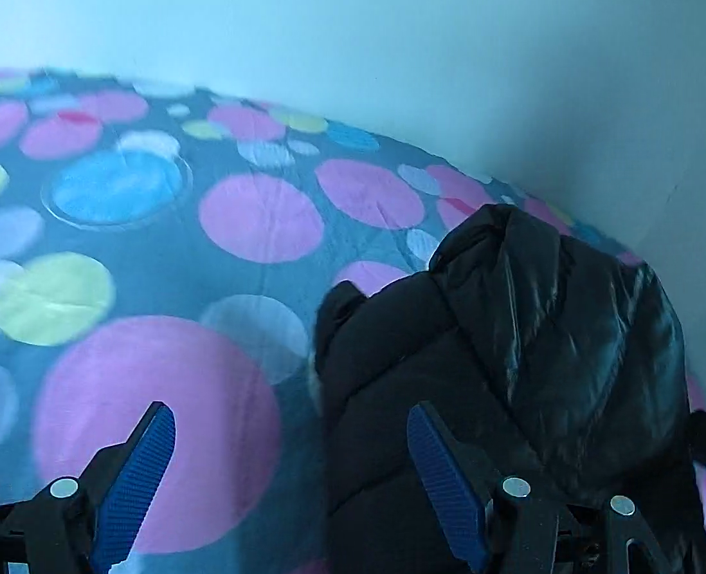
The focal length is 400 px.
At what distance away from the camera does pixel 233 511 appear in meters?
0.199

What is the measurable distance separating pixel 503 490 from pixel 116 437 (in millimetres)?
223

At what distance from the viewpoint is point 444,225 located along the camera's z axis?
1.740ft

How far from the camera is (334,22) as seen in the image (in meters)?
0.565

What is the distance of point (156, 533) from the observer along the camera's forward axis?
16.9 centimetres

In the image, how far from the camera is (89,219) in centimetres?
31.5

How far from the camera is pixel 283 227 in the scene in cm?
40.7

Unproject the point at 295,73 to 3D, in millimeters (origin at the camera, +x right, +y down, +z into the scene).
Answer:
(-89, -377, 622)

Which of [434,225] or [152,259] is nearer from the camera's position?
[152,259]

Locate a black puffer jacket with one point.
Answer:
[517, 368]

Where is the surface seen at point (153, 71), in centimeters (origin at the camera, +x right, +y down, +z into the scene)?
(-34.7, -40.5, 58.4)

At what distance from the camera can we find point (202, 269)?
0.327 m

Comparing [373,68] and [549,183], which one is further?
[549,183]

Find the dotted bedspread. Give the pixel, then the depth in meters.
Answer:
[137, 381], 0.232 meters

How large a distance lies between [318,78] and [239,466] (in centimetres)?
63.3

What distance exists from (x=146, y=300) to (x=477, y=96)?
0.666 m

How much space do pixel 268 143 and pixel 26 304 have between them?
15.35 inches

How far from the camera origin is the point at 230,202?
1.327 feet

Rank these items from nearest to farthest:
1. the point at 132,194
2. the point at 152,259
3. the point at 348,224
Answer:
the point at 152,259, the point at 132,194, the point at 348,224
